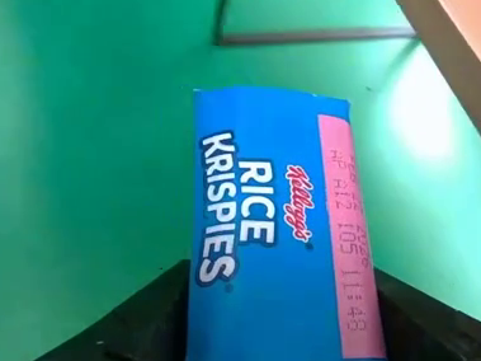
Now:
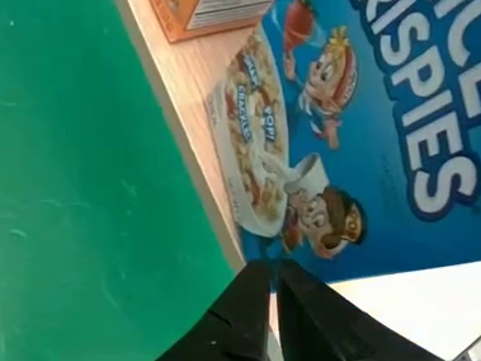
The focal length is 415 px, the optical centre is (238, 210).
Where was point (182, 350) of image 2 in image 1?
on the gripper
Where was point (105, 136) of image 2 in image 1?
hidden
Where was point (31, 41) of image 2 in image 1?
hidden
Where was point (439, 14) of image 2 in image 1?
moved
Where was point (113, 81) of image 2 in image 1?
hidden
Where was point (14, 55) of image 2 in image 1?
hidden
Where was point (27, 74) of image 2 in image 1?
hidden
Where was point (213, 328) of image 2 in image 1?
on the gripper
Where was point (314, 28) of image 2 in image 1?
out of view
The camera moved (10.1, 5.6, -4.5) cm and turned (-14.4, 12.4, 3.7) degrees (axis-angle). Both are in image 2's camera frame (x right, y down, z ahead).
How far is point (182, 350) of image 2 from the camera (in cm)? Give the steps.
In image 1: it moves with the camera, so can't triangulate
Estimated depth ≈ 6.2 cm
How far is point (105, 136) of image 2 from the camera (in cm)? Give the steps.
In image 1: hidden, so can't triangulate
Estimated depth ≈ 28.6 cm
